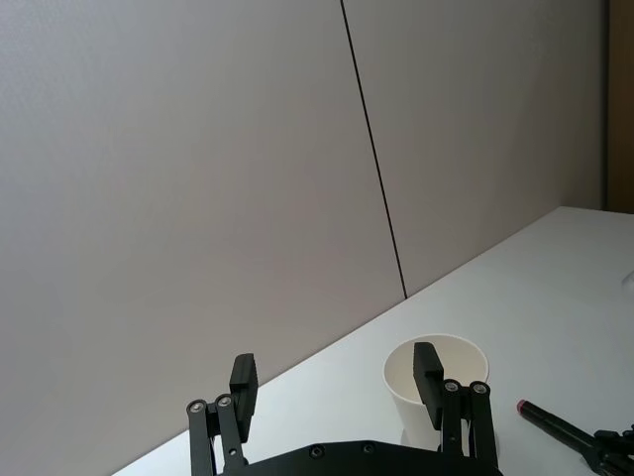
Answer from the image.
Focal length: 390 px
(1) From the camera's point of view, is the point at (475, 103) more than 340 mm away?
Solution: yep
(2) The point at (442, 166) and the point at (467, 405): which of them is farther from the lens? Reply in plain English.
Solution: I'd go with the point at (442, 166).
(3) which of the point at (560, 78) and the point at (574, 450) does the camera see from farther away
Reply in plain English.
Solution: The farther one is the point at (560, 78).
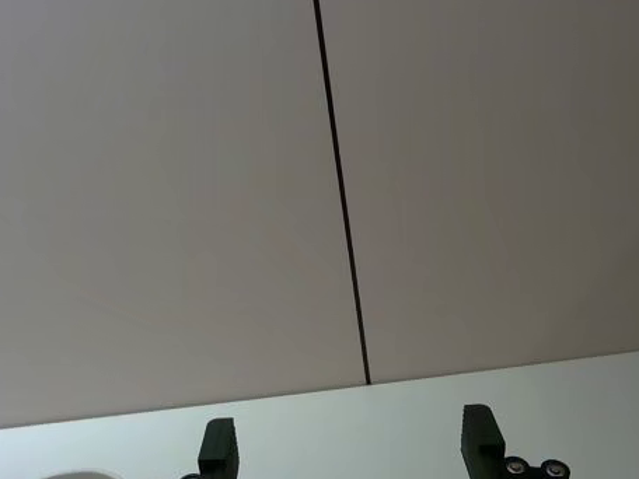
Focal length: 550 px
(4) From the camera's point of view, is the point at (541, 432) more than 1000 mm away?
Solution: nope
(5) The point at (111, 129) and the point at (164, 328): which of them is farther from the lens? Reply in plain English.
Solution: I'd go with the point at (164, 328).
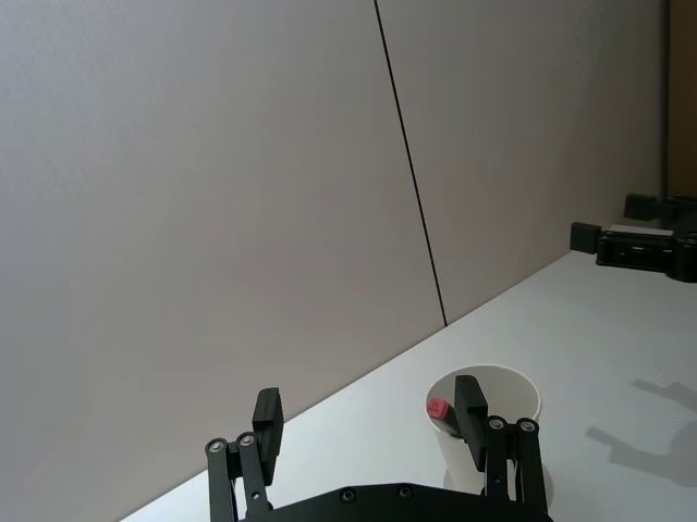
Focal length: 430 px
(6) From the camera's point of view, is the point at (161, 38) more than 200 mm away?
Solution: yep
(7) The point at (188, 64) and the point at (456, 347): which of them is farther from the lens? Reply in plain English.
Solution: I'd go with the point at (456, 347).
